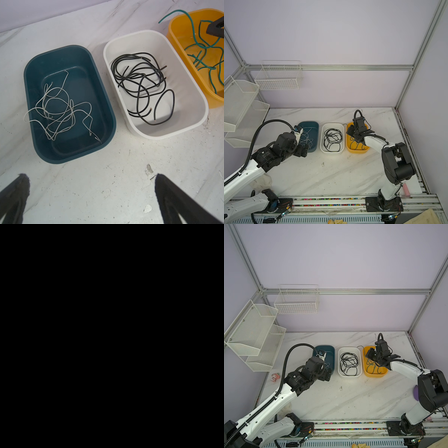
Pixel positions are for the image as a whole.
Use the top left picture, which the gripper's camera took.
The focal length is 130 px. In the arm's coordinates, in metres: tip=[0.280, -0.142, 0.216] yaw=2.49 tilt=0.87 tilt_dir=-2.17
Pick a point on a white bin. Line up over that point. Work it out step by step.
White bin: at (196, 108)
Going straight down, the gripper lands at: (97, 173)
Offset right in the picture ≈ 0.209 m
Offset up in the picture ≈ 0.114 m
Picture right, in the arm's axes = (cos(yaw), sin(yaw)) = (cos(2.49), sin(2.49)) = (-0.795, 0.606)
Picture up, in the arm's axes = (-sin(yaw), cos(yaw)) = (-0.606, -0.795)
Move = offset right × picture right + offset up × picture up = 0.209 × (-0.795, 0.606) + 0.114 × (-0.606, -0.795) = (-0.235, 0.036) m
New position = tip + move = (0.280, -0.142) + (-0.235, 0.036) = (0.045, -0.106) m
Distance to move = √((-0.235)² + 0.036²) = 0.238 m
Already lined up (within 0.02 m)? 0.238 ≥ 0.02, so no
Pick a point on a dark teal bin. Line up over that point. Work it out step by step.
Dark teal bin: at (39, 138)
Going straight down, the gripper lands at: (97, 173)
Offset right in the picture ≈ -0.116 m
Offset up in the picture ≈ 0.061 m
Picture right, in the arm's axes = (cos(yaw), sin(yaw)) = (cos(2.49), sin(2.49)) = (-0.795, 0.606)
Picture up, in the arm's axes = (-sin(yaw), cos(yaw)) = (-0.606, -0.795)
Move = offset right × picture right + offset up × picture up = -0.116 × (-0.795, 0.606) + 0.061 × (-0.606, -0.795) = (0.055, -0.119) m
New position = tip + move = (0.280, -0.142) + (0.055, -0.119) = (0.335, -0.261) m
Distance to move = √(0.055² + (-0.119)²) = 0.131 m
Already lined up (within 0.02 m)? 0.131 ≥ 0.02, so no
